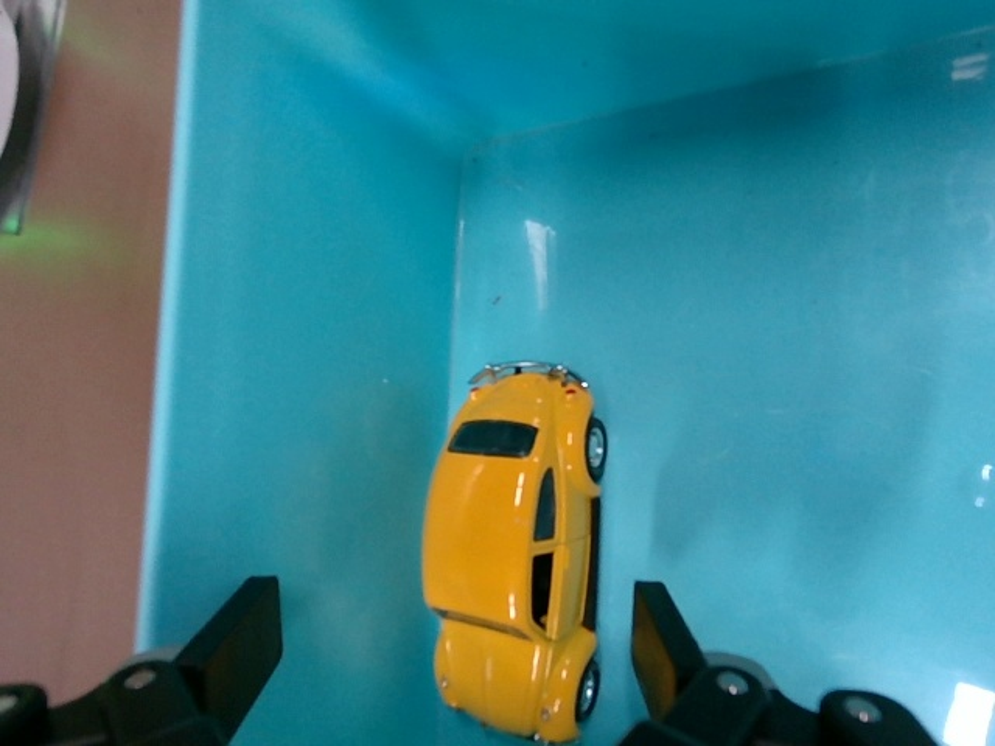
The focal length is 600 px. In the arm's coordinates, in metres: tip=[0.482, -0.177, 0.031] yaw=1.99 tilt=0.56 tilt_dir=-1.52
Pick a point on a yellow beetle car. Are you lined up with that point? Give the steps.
Yellow beetle car: pixel (513, 554)
Spot straight below the gripper: (461, 594)
Offset right in the picture ≈ 0.016 m
Offset up in the picture ≈ 0.012 m
Picture right, in the arm's axes = (cos(yaw), sin(yaw)) = (cos(1.99), sin(1.99)) = (-0.407, 0.913)
Picture up, in the arm's axes = (-sin(yaw), cos(yaw)) = (-0.913, -0.407)
Move = offset right × picture right + offset up × picture up = 0.016 × (-0.407, 0.913) + 0.012 × (-0.913, -0.407) = (-0.017, 0.010) m
New position = tip + move = (0.482, -0.177) + (-0.017, 0.010) = (0.465, -0.167) m
Length of the move = √((-0.017)² + 0.010²) = 0.01972 m
Lined up (within 0.02 m)? 0.01972 < 0.02, so yes
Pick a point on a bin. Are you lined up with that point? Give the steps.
Bin: pixel (297, 311)
Spot straight below the gripper: (461, 594)
Offset right in the picture ≈ -0.029 m
Offset up in the picture ≈ 0.077 m
Picture right, in the arm's axes = (cos(yaw), sin(yaw)) = (cos(1.99), sin(1.99)) = (-0.407, 0.913)
Picture up, in the arm's axes = (-sin(yaw), cos(yaw)) = (-0.913, -0.407)
Move = offset right × picture right + offset up × picture up = -0.029 × (-0.407, 0.913) + 0.077 × (-0.913, -0.407) = (-0.058, -0.058) m
New position = tip + move = (0.482, -0.177) + (-0.058, -0.058) = (0.424, -0.235) m
Length of the move = √((-0.058)² + (-0.058)²) = 0.082 m
Lined up (within 0.02 m)? 0.082 ≥ 0.02, so no
